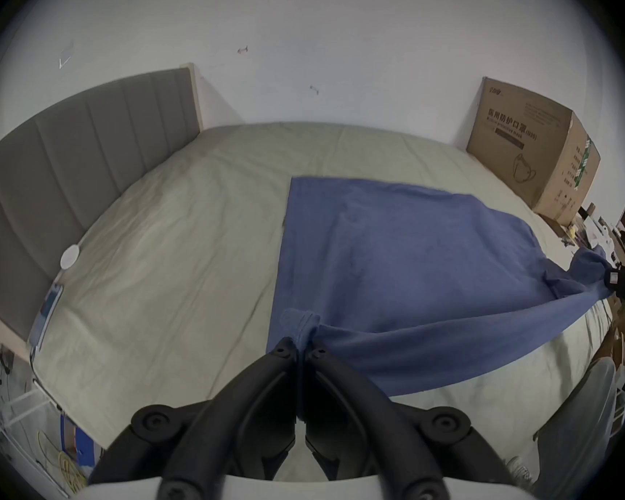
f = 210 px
What is the depth value of the spot at (163, 369)?
(a) 4 inches
(b) 6 inches
b

From where this photo was taken, how far away is the spot at (455, 194)?
(a) 17 inches
(b) 31 inches
a

Tell me how far into the scene the spot at (337, 183) sits, measured from the camera.
(a) 16 inches
(b) 8 inches
(c) 11 inches
a

I want the one farther from the camera, the spot at (344, 88) or the spot at (408, 235).
(a) the spot at (344, 88)
(b) the spot at (408, 235)
a

How far does the spot at (151, 269) lie from the point of view of this shot?
(a) 4 inches
(b) 10 inches
(c) 3 inches
(d) 6 inches
b

So how far away from us is the spot at (419, 275) in this picture?
(a) 44 inches
(b) 90 inches
(c) 10 inches
(d) 21 inches
c

